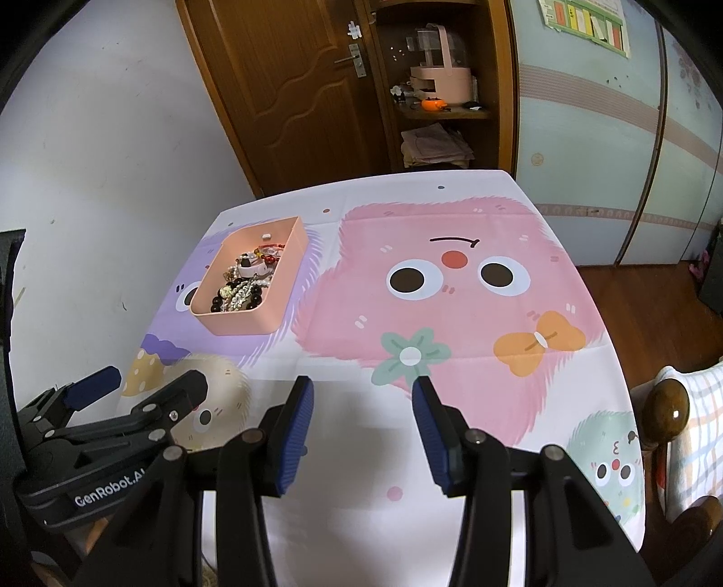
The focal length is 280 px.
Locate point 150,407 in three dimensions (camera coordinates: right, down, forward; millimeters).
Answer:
(-89, 41, 86)

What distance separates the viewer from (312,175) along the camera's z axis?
146.7 centimetres

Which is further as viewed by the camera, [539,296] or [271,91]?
[271,91]

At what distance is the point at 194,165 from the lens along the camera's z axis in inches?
38.82

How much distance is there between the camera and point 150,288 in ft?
2.606

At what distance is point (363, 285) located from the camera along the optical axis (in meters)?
0.336

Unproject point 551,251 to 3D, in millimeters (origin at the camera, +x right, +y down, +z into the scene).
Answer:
(262, -83, 313)

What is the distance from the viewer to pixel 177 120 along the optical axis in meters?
0.808

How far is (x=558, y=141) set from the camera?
0.623 metres

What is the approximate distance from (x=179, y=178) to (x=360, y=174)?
981 millimetres

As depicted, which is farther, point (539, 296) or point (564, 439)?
point (539, 296)

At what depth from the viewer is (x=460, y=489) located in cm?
6.1

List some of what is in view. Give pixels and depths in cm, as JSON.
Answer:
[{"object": "tray", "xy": [240, 323], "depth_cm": 30.4}]

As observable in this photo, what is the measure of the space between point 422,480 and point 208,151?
1.531 metres

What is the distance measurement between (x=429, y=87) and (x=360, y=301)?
0.925 m

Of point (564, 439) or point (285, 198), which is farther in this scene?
point (285, 198)

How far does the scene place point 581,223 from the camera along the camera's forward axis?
2.840 feet

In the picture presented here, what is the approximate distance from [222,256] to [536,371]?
1.453ft
